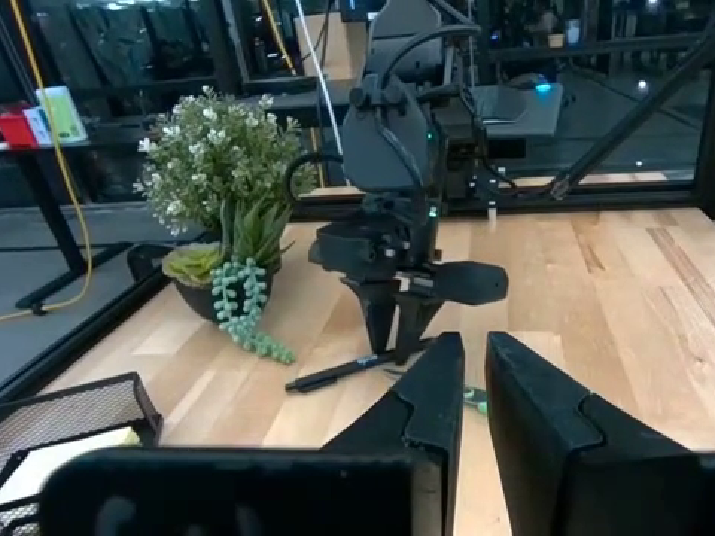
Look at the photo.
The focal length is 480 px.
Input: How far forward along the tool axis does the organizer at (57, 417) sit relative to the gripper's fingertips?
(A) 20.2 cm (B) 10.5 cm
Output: (A) 20.2 cm
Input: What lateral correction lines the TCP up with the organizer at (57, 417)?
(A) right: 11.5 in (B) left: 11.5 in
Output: (B) left: 11.5 in
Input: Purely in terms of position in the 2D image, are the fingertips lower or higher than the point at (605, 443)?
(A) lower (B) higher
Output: (B) higher
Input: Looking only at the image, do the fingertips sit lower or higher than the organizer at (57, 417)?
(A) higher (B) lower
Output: (A) higher
